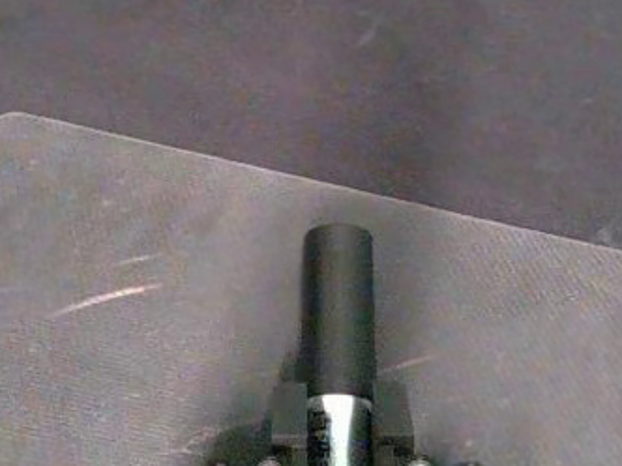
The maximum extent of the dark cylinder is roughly 3.8cm.
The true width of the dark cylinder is 1.5cm.
